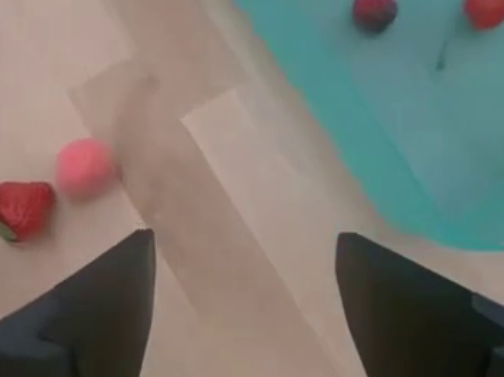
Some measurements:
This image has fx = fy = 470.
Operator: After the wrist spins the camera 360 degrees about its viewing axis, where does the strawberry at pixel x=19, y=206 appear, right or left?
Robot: Left.
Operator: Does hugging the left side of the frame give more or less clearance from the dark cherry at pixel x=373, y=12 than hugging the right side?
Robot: More.
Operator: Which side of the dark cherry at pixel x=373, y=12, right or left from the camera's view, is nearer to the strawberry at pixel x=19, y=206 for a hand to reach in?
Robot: Left.
